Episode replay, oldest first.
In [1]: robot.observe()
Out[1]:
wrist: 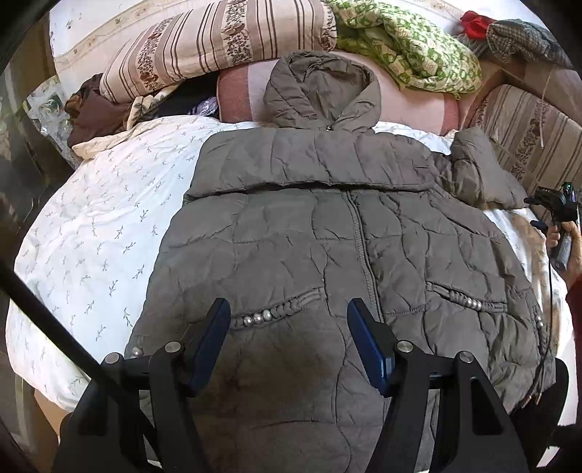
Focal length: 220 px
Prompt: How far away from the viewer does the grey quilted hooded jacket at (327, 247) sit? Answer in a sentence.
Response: The depth of the grey quilted hooded jacket at (327, 247) is 0.260 m.

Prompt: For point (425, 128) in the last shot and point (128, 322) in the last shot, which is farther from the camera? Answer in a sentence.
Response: Comparing how far point (425, 128) in the last shot and point (128, 322) in the last shot are from the camera, the farther is point (425, 128) in the last shot.

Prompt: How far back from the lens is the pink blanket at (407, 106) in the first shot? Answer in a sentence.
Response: The camera depth at the pink blanket at (407, 106) in the first shot is 0.508 m.

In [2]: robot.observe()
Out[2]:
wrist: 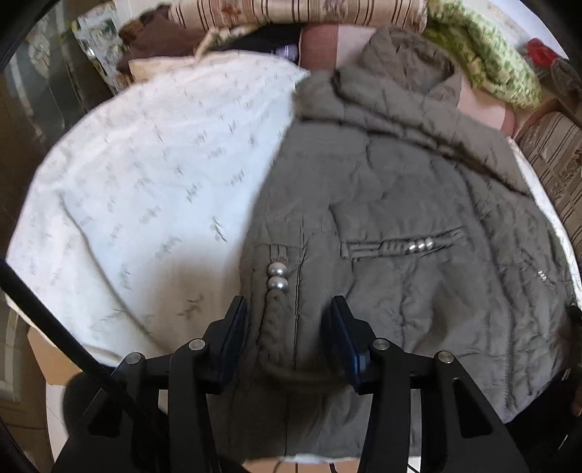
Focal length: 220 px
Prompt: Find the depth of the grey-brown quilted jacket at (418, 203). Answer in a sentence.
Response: The camera is separated from the grey-brown quilted jacket at (418, 203) by 0.193 m.

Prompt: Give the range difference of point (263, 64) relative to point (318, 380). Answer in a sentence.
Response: Depth-wise, point (263, 64) exceeds point (318, 380) by 0.345 m.

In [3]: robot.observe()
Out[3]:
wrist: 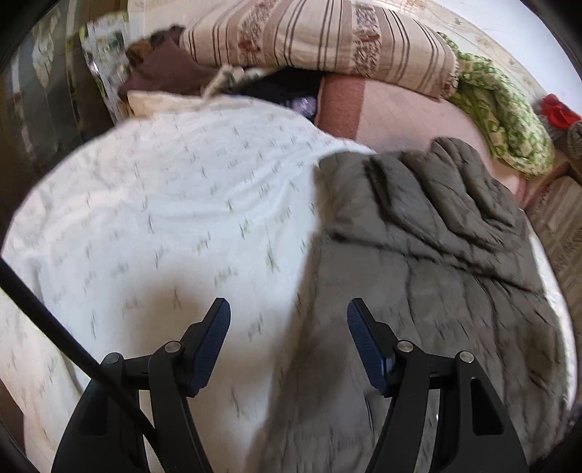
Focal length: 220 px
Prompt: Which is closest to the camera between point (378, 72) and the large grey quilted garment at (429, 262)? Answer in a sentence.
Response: Of point (378, 72) and the large grey quilted garment at (429, 262), the one in front from the camera's view is the large grey quilted garment at (429, 262).

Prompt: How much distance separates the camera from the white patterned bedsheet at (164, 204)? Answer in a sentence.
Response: In this image, the depth of the white patterned bedsheet at (164, 204) is roughly 0.265 m.

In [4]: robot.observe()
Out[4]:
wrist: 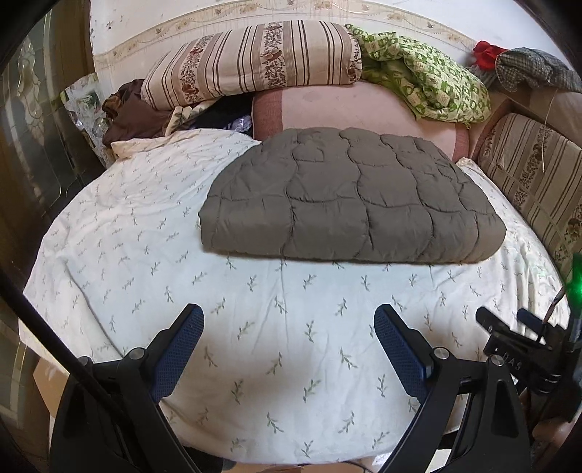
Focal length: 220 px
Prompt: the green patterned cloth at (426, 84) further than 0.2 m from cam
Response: yes

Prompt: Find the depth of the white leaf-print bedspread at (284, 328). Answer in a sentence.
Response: From where the picture was taken, the white leaf-print bedspread at (284, 328) is about 0.246 m away.

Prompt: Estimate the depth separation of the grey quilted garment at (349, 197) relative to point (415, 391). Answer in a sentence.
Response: The depth gap between point (415, 391) and the farther grey quilted garment at (349, 197) is 0.222 m.

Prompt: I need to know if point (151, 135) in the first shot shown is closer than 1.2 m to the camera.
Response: yes

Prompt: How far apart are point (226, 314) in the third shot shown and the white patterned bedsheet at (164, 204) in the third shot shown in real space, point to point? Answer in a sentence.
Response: In the real scene, point (226, 314) in the third shot shown and the white patterned bedsheet at (164, 204) in the third shot shown are separated by 0.227 m, point to point.

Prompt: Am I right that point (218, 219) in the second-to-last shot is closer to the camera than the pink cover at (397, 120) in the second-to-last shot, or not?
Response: yes

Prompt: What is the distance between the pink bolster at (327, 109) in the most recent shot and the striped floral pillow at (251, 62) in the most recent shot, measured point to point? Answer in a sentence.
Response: The distance from the pink bolster at (327, 109) in the most recent shot to the striped floral pillow at (251, 62) in the most recent shot is 0.282 m.

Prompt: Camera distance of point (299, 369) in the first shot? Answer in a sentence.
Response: The image puts point (299, 369) in the first shot at a depth of 0.173 m.

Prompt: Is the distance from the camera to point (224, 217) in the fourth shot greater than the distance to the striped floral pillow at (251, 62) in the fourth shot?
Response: no

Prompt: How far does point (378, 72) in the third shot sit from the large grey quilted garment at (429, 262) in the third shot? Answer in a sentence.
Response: As the crow flies, the large grey quilted garment at (429, 262) in the third shot to point (378, 72) in the third shot is 0.482 m.

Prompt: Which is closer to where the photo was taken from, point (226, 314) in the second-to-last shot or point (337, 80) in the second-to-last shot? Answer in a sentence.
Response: Looking at point (226, 314) in the second-to-last shot and point (337, 80) in the second-to-last shot, what sits nearer the lens is point (226, 314) in the second-to-last shot.

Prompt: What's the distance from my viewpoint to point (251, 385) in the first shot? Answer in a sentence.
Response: The estimated depth of point (251, 385) in the first shot from the camera is 0.166 m.

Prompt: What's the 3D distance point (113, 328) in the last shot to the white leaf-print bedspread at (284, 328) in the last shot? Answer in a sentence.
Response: The estimated distance from the white leaf-print bedspread at (284, 328) in the last shot to point (113, 328) in the last shot is 0.236 m.

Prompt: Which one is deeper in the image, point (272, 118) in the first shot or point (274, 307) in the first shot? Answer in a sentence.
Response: Given point (274, 307) in the first shot and point (272, 118) in the first shot, the farther one from the lens is point (272, 118) in the first shot.

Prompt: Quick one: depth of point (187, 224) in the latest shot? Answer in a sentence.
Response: The camera is separated from point (187, 224) in the latest shot by 0.367 m.

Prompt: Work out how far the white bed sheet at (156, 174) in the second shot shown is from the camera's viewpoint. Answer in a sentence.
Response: The distance between the lens and the white bed sheet at (156, 174) in the second shot shown is 0.242 m.

